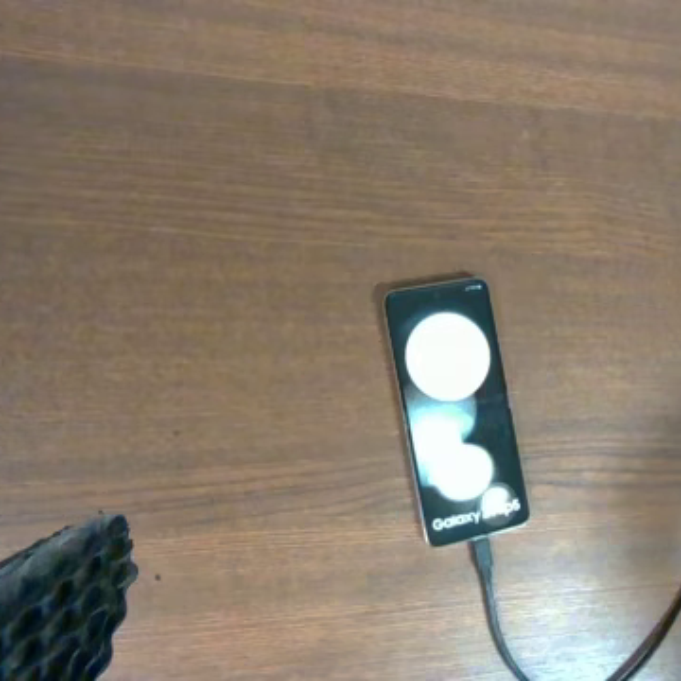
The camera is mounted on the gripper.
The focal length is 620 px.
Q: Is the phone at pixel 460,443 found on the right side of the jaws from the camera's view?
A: Yes.
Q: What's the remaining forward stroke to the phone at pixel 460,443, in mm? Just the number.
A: 256
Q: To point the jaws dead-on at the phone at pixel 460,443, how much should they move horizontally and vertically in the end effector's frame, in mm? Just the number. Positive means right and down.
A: 22, 161
